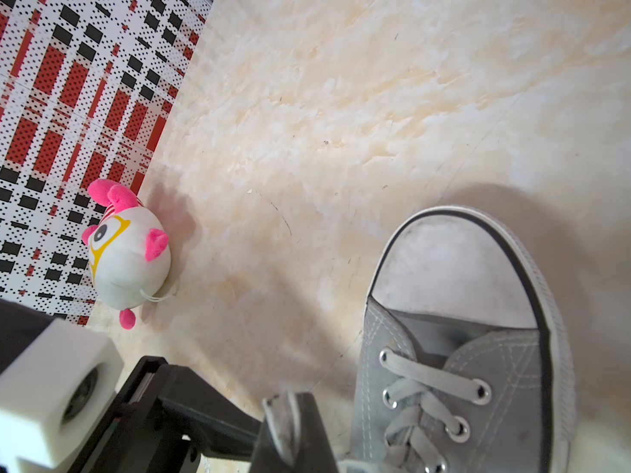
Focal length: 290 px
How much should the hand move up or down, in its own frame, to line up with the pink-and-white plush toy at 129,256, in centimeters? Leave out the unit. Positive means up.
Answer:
-6.4
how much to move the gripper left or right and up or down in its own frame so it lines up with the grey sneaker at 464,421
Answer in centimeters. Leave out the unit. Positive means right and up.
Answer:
7.1, -2.1
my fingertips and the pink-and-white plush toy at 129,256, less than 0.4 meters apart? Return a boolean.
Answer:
True
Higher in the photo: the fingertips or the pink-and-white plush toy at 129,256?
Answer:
The pink-and-white plush toy at 129,256
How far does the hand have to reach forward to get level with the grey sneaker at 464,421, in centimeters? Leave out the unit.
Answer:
1.4
